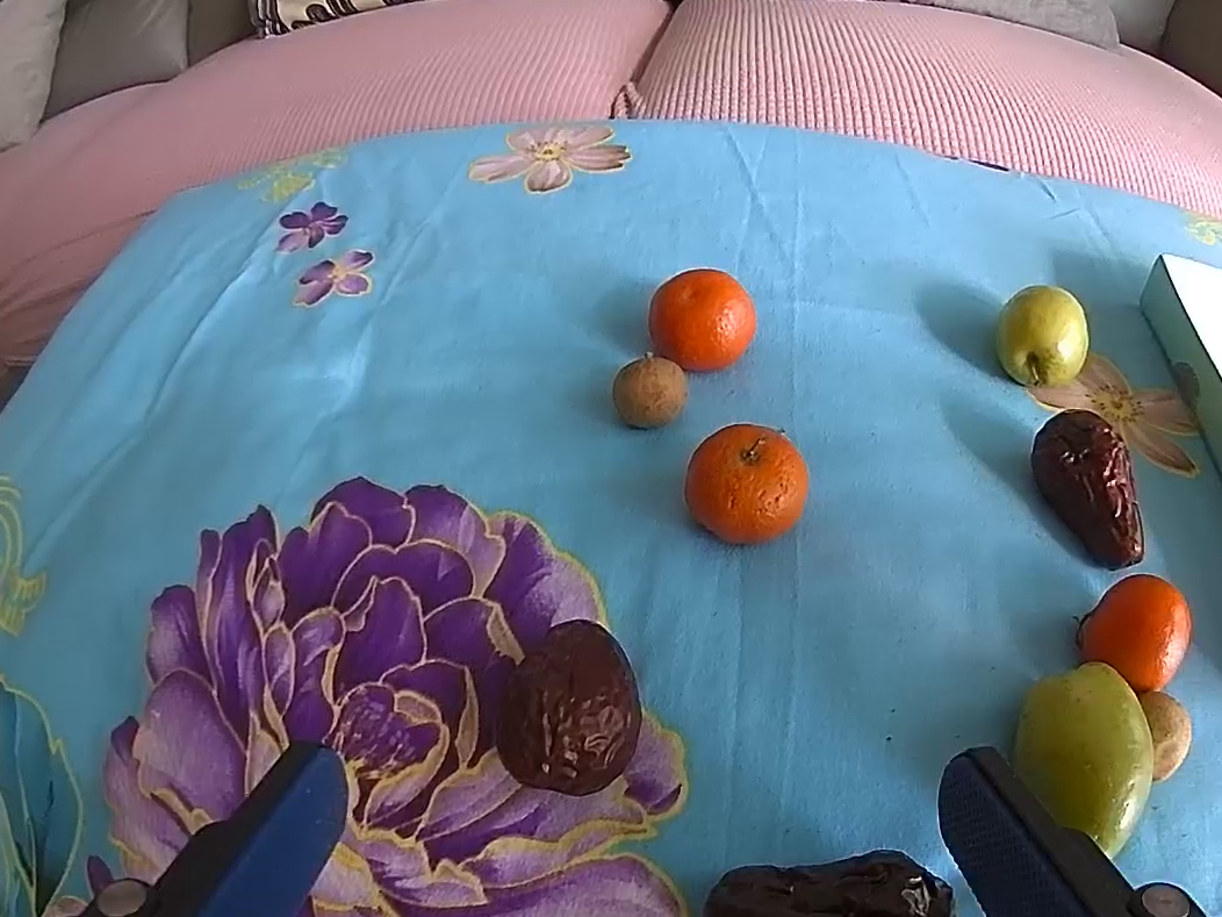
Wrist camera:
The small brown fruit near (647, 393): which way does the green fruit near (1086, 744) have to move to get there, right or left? left
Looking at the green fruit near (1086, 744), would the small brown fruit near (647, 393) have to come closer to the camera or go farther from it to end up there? closer
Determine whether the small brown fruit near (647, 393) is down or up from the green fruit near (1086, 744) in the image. up
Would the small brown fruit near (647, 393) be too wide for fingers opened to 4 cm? no
